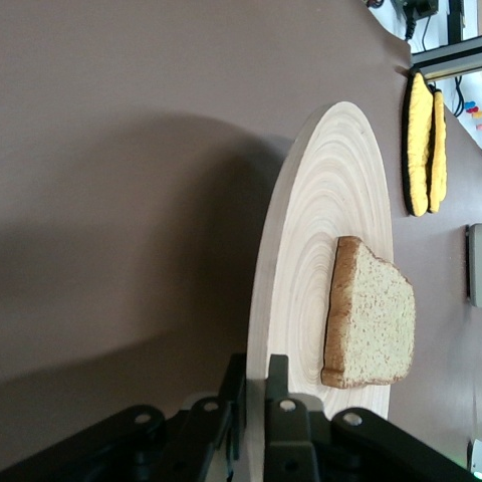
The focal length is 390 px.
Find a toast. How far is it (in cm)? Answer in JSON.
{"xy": [375, 325], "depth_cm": 31.6}
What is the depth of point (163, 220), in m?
0.222
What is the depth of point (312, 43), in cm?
37.8
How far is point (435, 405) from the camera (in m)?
0.762
